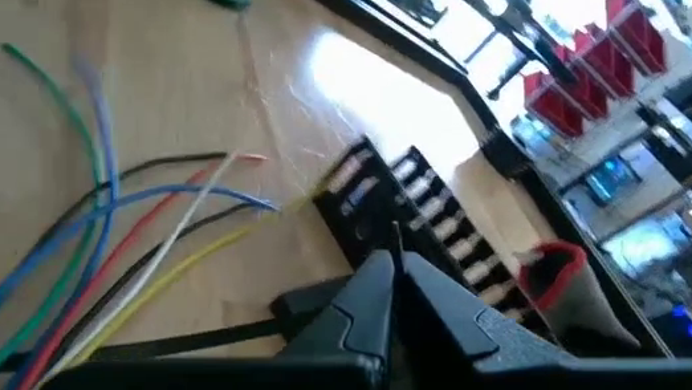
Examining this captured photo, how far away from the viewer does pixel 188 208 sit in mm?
173

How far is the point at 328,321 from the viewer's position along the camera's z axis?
0.067 m

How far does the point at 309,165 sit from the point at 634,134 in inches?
149.67

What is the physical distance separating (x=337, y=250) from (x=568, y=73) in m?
3.600

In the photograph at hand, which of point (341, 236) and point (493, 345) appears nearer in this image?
point (493, 345)

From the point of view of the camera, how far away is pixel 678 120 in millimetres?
2641

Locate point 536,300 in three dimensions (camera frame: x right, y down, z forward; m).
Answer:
(0.133, 0.074, 0.295)

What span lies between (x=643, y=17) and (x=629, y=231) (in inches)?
64.73

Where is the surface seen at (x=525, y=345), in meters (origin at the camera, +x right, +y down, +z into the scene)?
(0.025, 0.021, 0.059)

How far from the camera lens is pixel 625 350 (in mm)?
267

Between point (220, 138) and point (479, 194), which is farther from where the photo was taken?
point (479, 194)

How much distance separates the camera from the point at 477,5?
2.105m

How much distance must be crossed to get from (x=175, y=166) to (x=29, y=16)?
3.55 inches

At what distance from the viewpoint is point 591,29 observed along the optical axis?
3.288 meters

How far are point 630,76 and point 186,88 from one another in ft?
12.963

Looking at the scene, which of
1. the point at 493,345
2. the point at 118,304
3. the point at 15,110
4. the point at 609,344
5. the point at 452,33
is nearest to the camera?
the point at 493,345

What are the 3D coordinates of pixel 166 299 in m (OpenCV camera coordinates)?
(-0.059, 0.035, 0.143)

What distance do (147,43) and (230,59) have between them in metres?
0.053

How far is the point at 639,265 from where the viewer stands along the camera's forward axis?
8.718 ft

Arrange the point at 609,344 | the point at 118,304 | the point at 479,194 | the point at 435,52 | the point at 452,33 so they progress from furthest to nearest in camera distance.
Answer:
the point at 452,33, the point at 435,52, the point at 479,194, the point at 609,344, the point at 118,304

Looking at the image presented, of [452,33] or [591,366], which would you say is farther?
[452,33]

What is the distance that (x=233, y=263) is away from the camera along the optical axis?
0.553 feet

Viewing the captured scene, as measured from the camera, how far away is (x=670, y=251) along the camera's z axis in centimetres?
254.0
